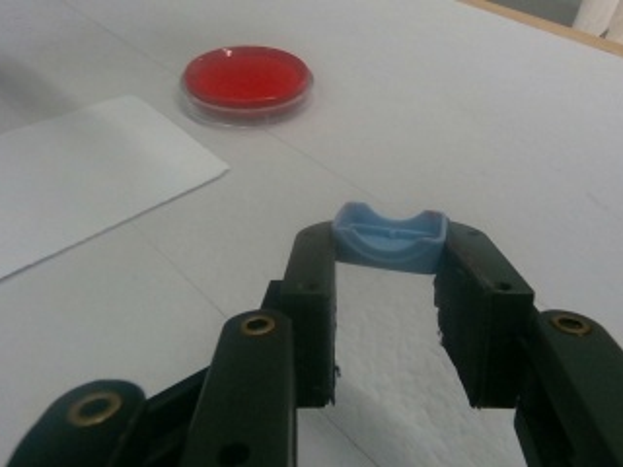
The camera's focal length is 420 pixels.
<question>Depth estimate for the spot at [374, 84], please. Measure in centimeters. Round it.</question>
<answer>29 cm.</answer>
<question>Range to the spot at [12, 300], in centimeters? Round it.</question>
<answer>16 cm.</answer>
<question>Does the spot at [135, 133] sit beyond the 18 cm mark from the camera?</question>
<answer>Yes.</answer>
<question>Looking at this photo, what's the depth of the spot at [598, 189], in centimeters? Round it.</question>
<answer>21 cm.</answer>
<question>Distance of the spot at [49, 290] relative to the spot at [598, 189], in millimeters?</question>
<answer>260 mm.</answer>
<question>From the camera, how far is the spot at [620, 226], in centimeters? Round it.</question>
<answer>19 cm.</answer>
